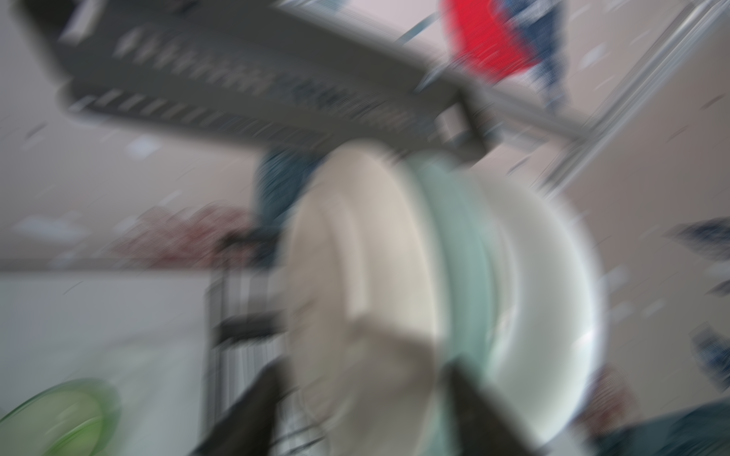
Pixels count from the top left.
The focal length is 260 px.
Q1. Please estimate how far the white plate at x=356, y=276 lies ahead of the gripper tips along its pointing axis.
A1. 2 cm

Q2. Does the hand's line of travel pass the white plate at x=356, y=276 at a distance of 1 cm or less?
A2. no

